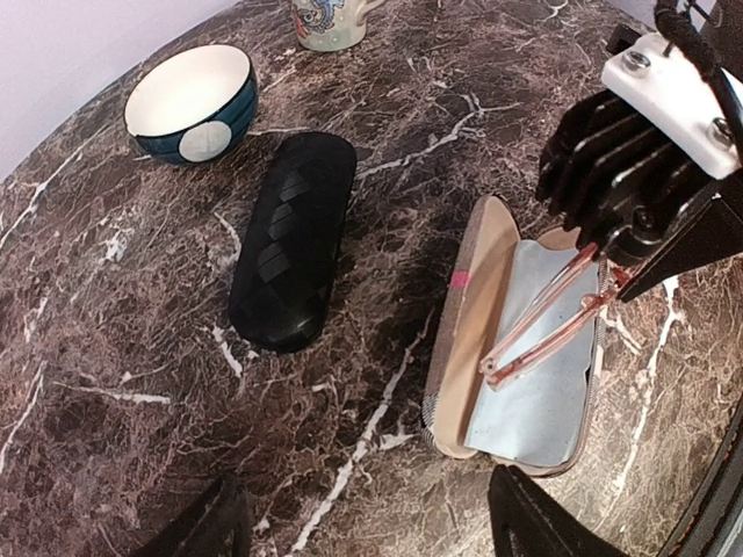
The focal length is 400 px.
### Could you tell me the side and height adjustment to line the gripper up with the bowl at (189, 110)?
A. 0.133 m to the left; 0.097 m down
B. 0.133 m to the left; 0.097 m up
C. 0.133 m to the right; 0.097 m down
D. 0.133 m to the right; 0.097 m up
B.

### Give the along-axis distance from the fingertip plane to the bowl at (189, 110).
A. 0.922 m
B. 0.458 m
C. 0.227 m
C.

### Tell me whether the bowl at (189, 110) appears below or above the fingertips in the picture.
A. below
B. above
B.

